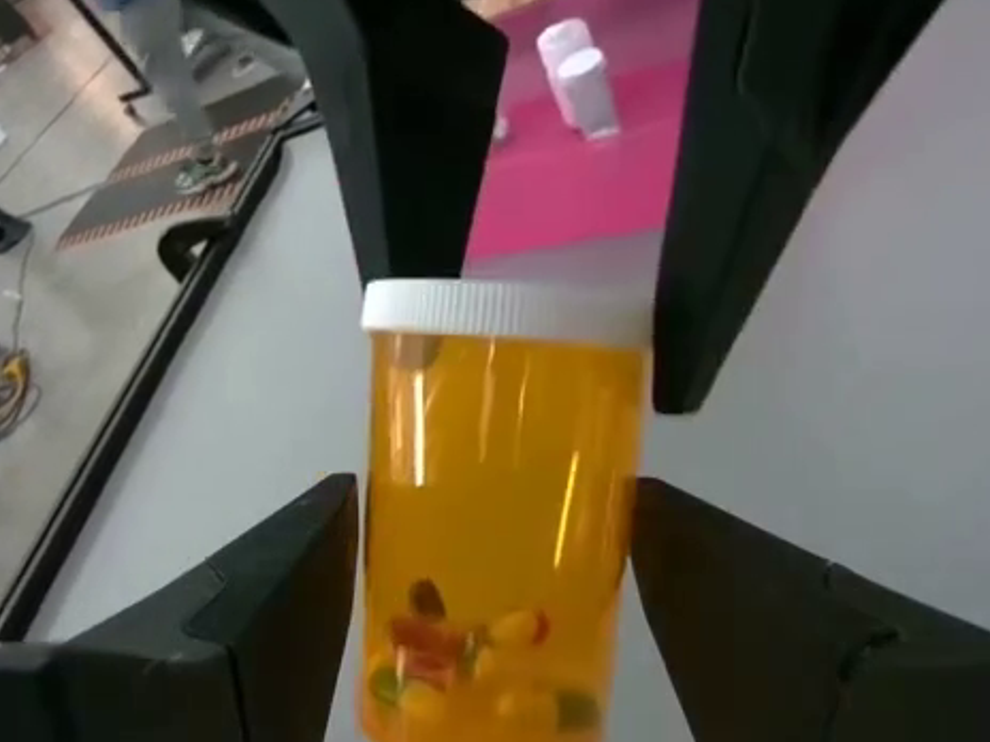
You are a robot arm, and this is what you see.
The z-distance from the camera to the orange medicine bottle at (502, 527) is 9.2 cm.
